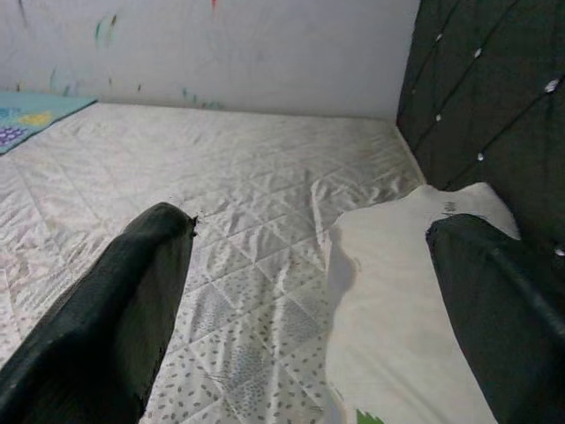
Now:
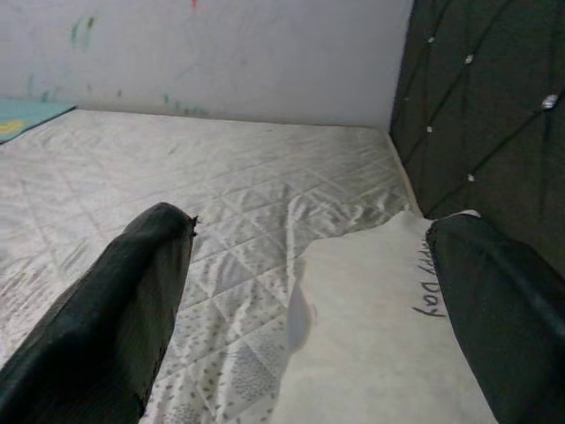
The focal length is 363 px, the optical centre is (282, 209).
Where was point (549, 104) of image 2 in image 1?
[551, 88]
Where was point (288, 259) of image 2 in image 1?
[317, 232]
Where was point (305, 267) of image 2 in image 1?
[341, 231]
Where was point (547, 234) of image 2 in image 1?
[550, 194]
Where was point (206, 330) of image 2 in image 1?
[254, 288]
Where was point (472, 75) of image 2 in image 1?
[480, 67]
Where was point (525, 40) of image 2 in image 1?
[530, 35]
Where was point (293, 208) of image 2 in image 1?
[316, 190]
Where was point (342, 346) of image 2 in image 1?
[388, 283]
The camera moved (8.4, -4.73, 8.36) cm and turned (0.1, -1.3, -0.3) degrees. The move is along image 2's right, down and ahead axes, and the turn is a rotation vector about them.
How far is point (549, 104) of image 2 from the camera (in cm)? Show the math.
In image 1: (551, 88)
Lens distortion: small
Without the rotation = (551, 88) rotated by (-0.1, 1.3, 0.3) degrees = (564, 88)
Disparity in y = 88 - 104 = -16 px
Pixels from centre = 88 - 209 = -121 px
Depth = (focal length * move down - pixels from centre * move ahead) / disparity = (363 * (-4.73) - (-121) * 8.36) / (-16) = (-1716.99 - (-1011.56)) / (-16) = -705.43 / (-16) = 44.1 cm
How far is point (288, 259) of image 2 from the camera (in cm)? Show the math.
In image 1: (317, 232)
Lens distortion: small
Without the rotation = (317, 232) rotated by (-0.1, 1.3, 0.3) degrees = (325, 233)
Disparity in x = 325 - 288 = 37 px
Pixels from centre = 325 - 282 = 43 px
Depth = (focal length * move right - pixels from centre * move ahead) / disparity = (363 * 8.4 - 43 * 8.36) / 37 = (3049.2 - 359.48) / 37 = 2689.72 / 37 = 72.7 cm
